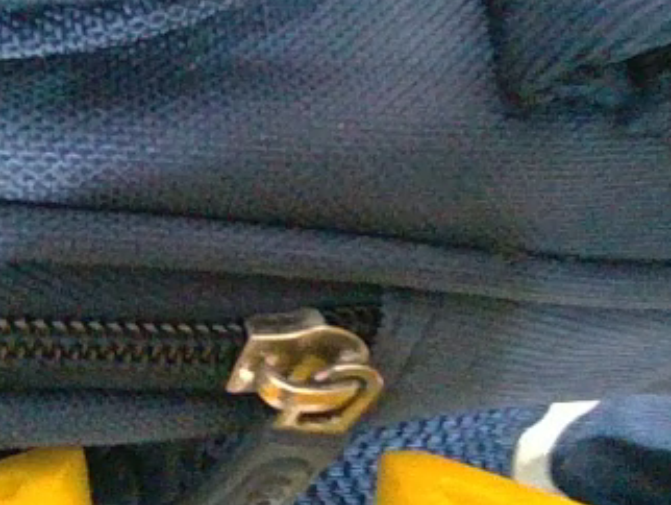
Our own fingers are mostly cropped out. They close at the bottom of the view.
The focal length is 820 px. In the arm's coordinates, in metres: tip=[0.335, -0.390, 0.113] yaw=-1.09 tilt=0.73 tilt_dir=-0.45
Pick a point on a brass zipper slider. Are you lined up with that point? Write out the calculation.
Brass zipper slider: at (301, 370)
Going straight down, the gripper lands at: (223, 483)
Gap right in the image ≈ 0.006 m
Gap up in the image ≈ 0.015 m
Image right, in the arm's axes = (cos(yaw), sin(yaw)) = (cos(-1.09), sin(-1.09)) = (0.462, -0.887)
Image up, in the arm's axes = (-sin(yaw), cos(yaw)) = (0.887, 0.462)
Move = gap right × image right + gap up × image up = 0.006 × (0.462, -0.887) + 0.015 × (0.887, 0.462) = (0.016, 0.002) m
New position = tip + move = (0.335, -0.390) + (0.016, 0.002) = (0.351, -0.388) m
Distance to move = √(0.016² + 0.002²) = 0.016 m
Lined up (within 0.02 m)? 0.016 < 0.02, so yes
